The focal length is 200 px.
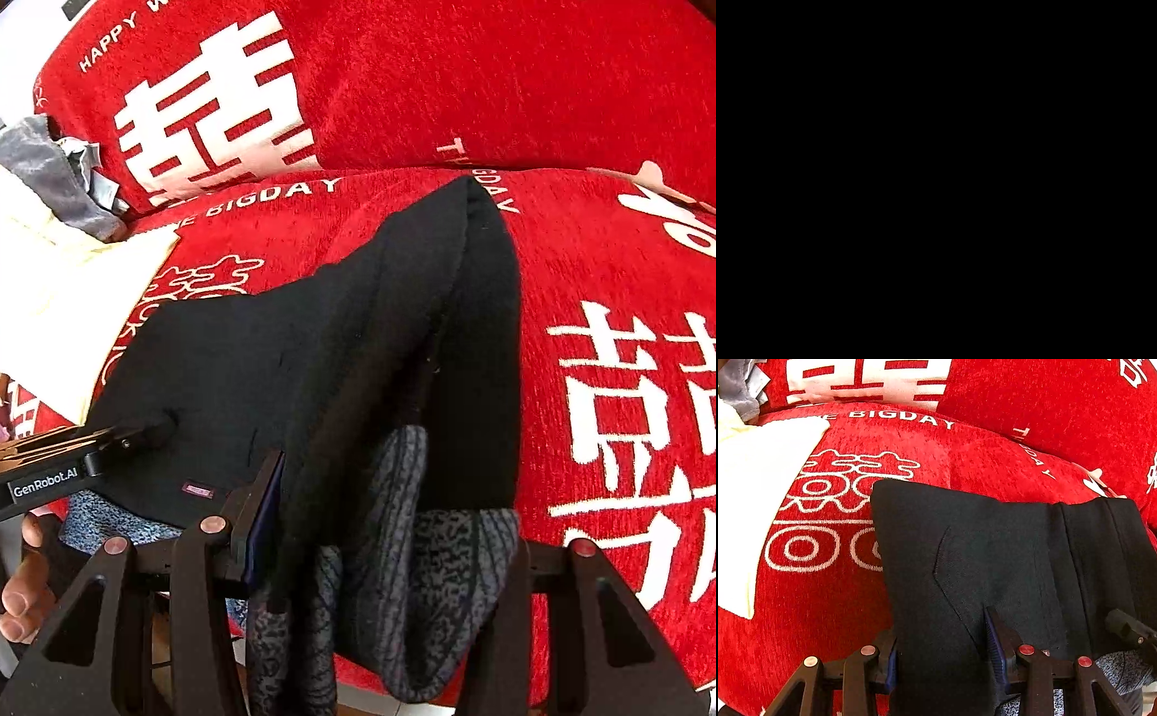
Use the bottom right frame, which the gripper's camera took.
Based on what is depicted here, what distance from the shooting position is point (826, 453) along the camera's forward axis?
21.7 cm

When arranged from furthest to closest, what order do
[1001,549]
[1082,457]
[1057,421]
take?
[1082,457] > [1057,421] > [1001,549]

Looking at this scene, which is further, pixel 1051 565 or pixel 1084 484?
pixel 1084 484

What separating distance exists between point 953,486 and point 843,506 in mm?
155

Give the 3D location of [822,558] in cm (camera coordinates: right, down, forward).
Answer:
(-10.2, 1.6, 15.4)

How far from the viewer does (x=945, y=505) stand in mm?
148

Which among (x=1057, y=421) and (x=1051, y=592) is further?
(x=1057, y=421)

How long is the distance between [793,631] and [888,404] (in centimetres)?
42.4

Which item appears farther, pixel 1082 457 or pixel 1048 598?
pixel 1082 457

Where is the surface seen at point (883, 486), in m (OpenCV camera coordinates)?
(-0.043, -0.040, 0.149)

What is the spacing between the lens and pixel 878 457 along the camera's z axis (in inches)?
9.57

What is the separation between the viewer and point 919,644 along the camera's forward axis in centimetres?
9.4

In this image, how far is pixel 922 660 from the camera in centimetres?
9.0

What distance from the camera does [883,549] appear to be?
0.398 feet

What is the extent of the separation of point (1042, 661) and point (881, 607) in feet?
0.421

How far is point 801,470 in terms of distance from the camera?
191mm

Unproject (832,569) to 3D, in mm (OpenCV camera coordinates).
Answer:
(-91, 26, 152)

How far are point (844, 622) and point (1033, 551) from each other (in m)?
0.165

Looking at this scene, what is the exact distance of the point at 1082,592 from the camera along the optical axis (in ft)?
0.444

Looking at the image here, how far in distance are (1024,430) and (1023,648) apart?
43.9cm

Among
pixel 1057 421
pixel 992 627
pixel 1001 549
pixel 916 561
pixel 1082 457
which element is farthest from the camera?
pixel 1082 457

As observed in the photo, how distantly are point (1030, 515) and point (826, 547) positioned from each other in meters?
0.185

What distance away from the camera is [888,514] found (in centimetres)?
13.5
